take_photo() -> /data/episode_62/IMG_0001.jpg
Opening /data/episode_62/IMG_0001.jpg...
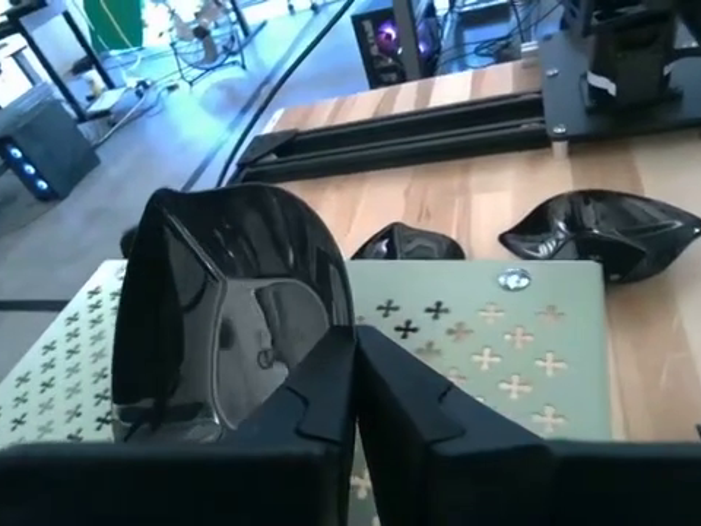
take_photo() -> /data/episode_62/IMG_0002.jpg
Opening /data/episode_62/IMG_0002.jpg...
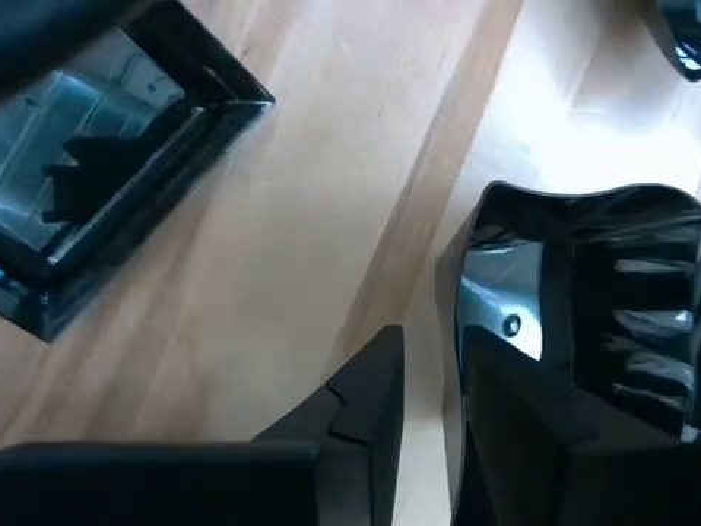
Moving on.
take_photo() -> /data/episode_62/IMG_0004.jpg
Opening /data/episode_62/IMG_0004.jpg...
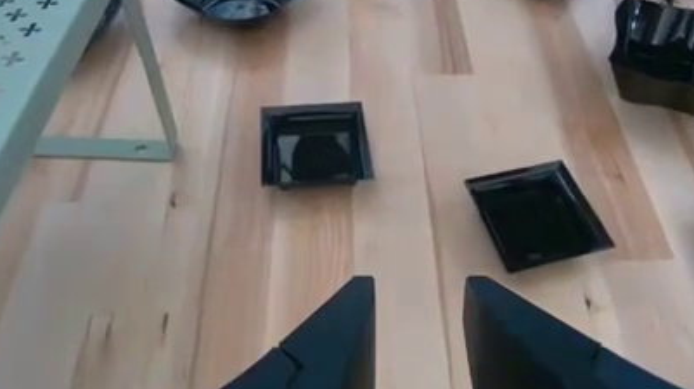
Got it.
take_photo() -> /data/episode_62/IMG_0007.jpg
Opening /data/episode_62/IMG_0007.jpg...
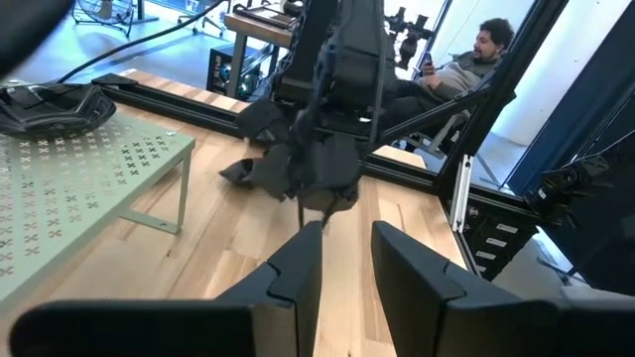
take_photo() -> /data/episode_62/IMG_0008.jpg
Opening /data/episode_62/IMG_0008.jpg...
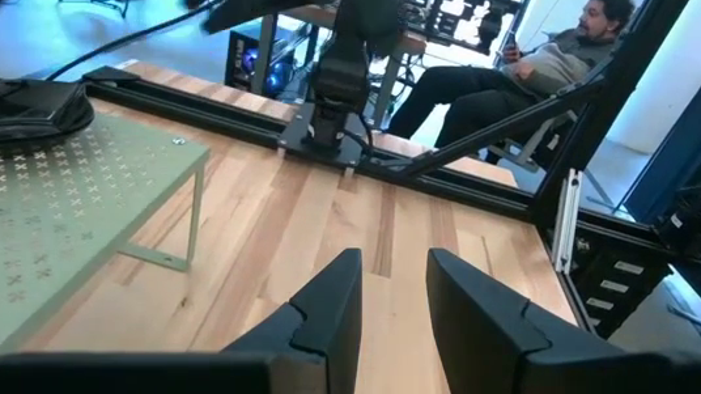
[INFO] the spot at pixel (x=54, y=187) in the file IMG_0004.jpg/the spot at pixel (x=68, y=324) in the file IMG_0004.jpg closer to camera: The spot at pixel (x=68, y=324) in the file IMG_0004.jpg.
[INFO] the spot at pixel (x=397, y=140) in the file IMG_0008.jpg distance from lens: 78.3 cm.
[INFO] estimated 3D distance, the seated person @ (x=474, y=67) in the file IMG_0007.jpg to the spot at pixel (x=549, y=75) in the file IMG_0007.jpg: 165.6 cm.
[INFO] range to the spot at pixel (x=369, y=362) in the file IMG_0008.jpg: 38.0 cm.
